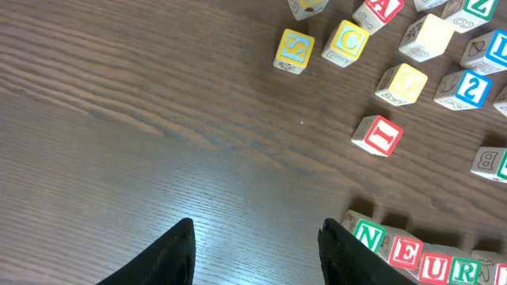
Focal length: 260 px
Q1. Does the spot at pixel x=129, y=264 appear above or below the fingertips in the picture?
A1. below

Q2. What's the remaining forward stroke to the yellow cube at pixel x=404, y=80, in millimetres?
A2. about 176 millimetres

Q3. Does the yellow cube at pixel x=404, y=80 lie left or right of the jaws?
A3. right

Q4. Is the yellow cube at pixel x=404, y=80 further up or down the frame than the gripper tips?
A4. up

